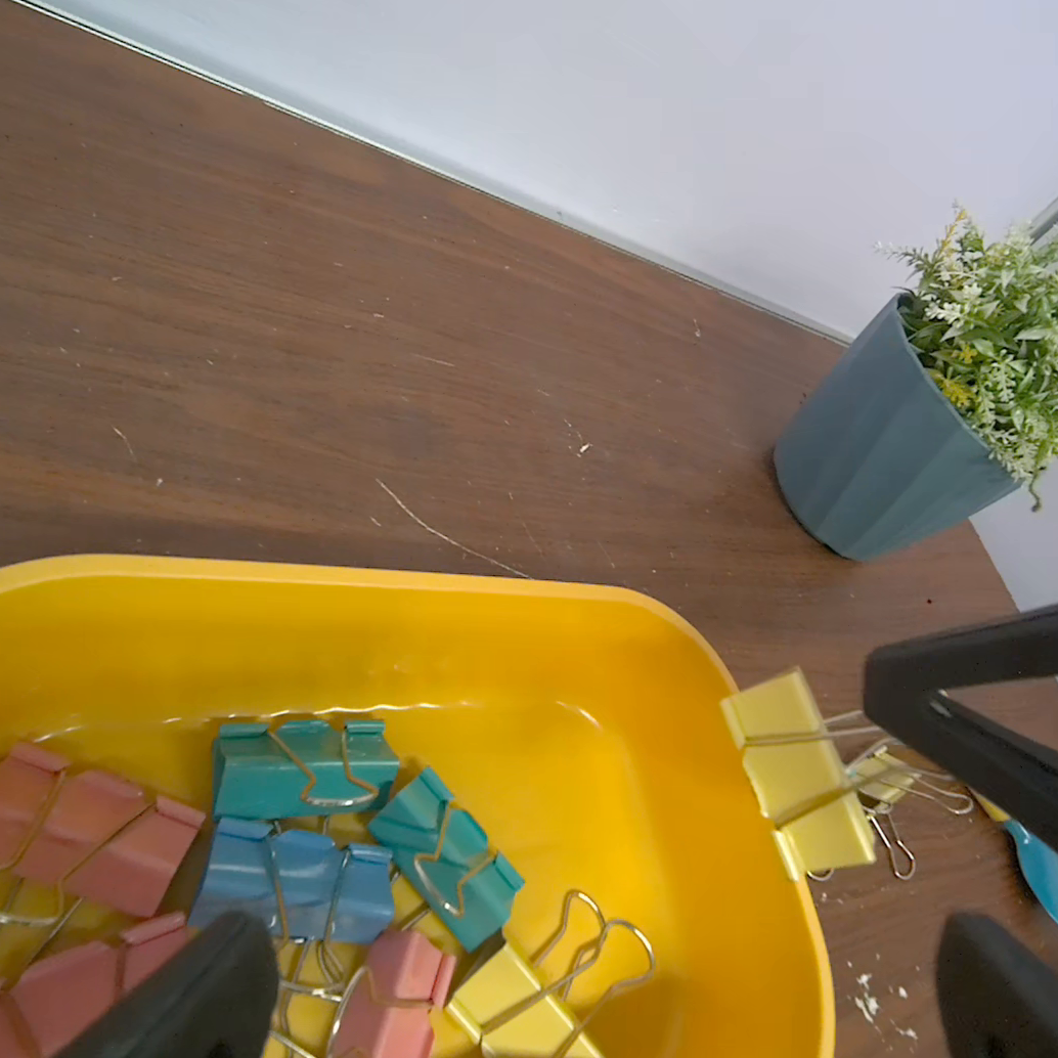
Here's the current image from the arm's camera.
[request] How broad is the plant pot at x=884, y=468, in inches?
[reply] Around 4.6 inches.
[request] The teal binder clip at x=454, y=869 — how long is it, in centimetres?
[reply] Around 5.2 centimetres.
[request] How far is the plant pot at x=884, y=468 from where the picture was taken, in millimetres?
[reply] Around 408 millimetres.
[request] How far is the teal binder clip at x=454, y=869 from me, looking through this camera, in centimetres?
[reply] Around 22.1 centimetres.
